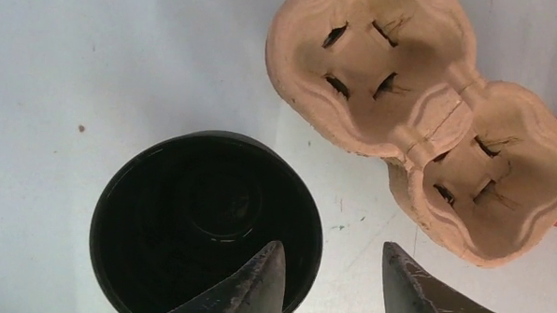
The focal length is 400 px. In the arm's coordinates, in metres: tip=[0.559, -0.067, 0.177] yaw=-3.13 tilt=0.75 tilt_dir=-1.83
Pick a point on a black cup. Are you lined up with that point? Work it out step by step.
Black cup: at (207, 199)
Going straight down, the gripper lands at: (283, 192)
Error right in the image ≈ -0.050 m
Error up in the image ≈ 0.008 m
Image right, in the arm's axes = (cos(yaw), sin(yaw)) = (cos(-3.13), sin(-3.13)) = (-1.000, -0.012)
Image up, in the arm's axes = (-sin(yaw), cos(yaw)) = (0.012, -1.000)
Move = error right × image right + error up × image up = -0.050 × (-1.000, -0.012) + 0.008 × (0.012, -1.000) = (0.050, -0.007) m
Goal = tip + move = (0.559, -0.067) + (0.050, -0.007) = (0.609, -0.074) m
Distance to move = √(0.050² + (-0.007)²) = 0.050 m
Lined up (within 0.02 m)? 0.050 ≥ 0.02, so no
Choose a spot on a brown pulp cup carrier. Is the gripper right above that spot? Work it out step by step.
Brown pulp cup carrier: at (374, 74)
Going straight down, the gripper lands at: (283, 192)
Error right in the image ≈ 0.057 m
Error up in the image ≈ 0.082 m
Image right, in the arm's axes = (cos(yaw), sin(yaw)) = (cos(-3.13), sin(-3.13)) = (-1.000, -0.012)
Image up, in the arm's axes = (-sin(yaw), cos(yaw)) = (0.012, -1.000)
Move = error right × image right + error up × image up = 0.057 × (-1.000, -0.012) + 0.082 × (0.012, -1.000) = (-0.056, -0.083) m
Goal = tip + move = (0.559, -0.067) + (-0.056, -0.083) = (0.503, -0.150) m
Distance to move = √((-0.056)² + (-0.083)²) = 0.100 m
Lined up (within 0.02 m)? 0.100 ≥ 0.02, so no
